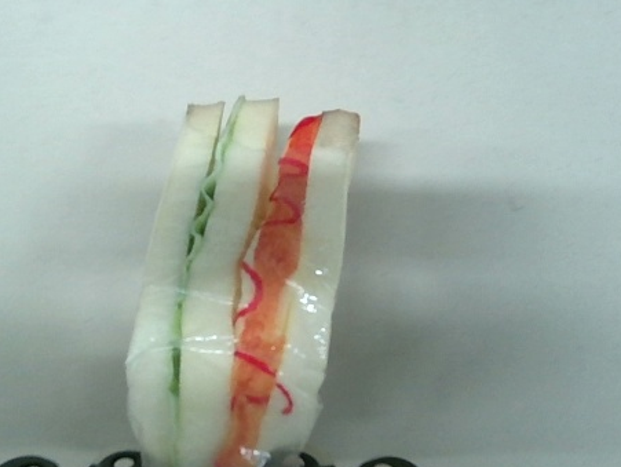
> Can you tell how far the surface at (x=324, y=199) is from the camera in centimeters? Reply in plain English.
Roughly 12.8 centimeters.
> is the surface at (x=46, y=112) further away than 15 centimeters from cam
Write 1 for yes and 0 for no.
1
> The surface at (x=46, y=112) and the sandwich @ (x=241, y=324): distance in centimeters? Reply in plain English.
Around 13.7 centimeters.
